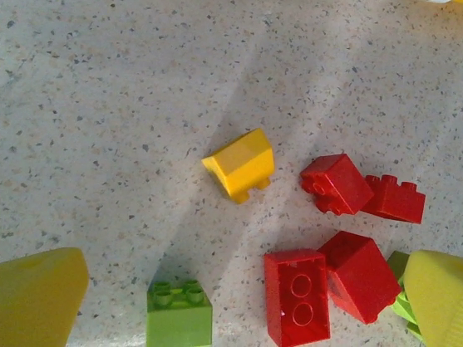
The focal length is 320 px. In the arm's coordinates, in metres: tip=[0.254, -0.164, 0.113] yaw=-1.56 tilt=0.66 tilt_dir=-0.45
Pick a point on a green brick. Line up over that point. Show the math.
Green brick: pixel (178, 315)
Where the gripper would land: (188, 224)
Gap right in the image ≈ -0.008 m
Gap up in the image ≈ -0.040 m
Image right, in the arm's axes = (cos(yaw), sin(yaw)) = (cos(-1.56), sin(-1.56)) = (0.011, -1.000)
Image up, in the arm's axes = (-sin(yaw), cos(yaw)) = (1.000, 0.011)
Move = gap right * image right + gap up * image up = -0.008 * (0.011, -1.000) + (-0.040) * (1.000, 0.011) = (-0.040, 0.008) m
New position = tip + move = (0.254, -0.164) + (-0.040, 0.008) = (0.214, -0.156) m
Length of the move = sqrt((-0.040)^2 + 0.008^2) = 0.041 m
Lined up before moving (within 0.02 m)? 0.041 >= 0.02, so no
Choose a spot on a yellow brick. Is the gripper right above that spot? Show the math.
Yellow brick: pixel (240, 164)
Where the gripper would land: (188, 224)
Gap right in the image ≈ 0.022 m
Gap up in the image ≈ 0.033 m
Image right, in the arm's axes = (cos(yaw), sin(yaw)) = (cos(-1.56), sin(-1.56)) = (0.011, -1.000)
Image up, in the arm's axes = (-sin(yaw), cos(yaw)) = (1.000, 0.011)
Move = gap right * image right + gap up * image up = 0.022 * (0.011, -1.000) + 0.033 * (1.000, 0.011) = (0.033, -0.022) m
New position = tip + move = (0.254, -0.164) + (0.033, -0.022) = (0.287, -0.186) m
Length of the move = sqrt(0.033^2 + (-0.022)^2) = 0.040 m
Lined up (within 0.02 m)? 0.040 >= 0.02, so no
